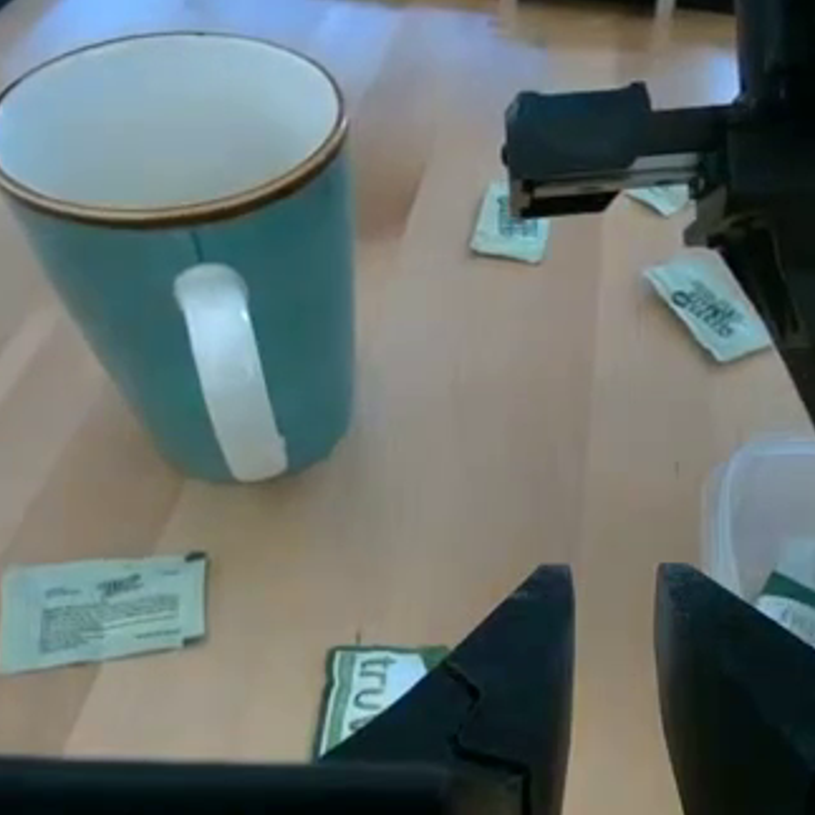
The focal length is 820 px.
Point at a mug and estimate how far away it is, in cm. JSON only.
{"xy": [162, 145], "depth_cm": 21.9}
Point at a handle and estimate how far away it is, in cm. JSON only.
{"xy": [213, 296], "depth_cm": 20.0}
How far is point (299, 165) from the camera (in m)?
0.21
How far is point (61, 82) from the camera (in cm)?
22.6
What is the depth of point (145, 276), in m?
0.20
